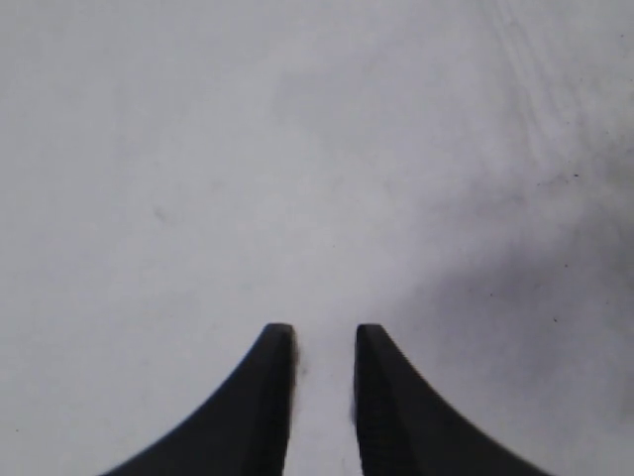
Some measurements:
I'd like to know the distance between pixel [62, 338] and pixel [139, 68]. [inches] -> ~7 in
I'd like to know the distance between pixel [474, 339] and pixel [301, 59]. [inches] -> ~7 in
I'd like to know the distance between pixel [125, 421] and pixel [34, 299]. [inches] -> ~4 in
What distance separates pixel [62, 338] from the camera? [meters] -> ~0.32 m
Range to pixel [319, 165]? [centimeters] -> ~26 cm
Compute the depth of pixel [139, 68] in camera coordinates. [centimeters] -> ~32 cm
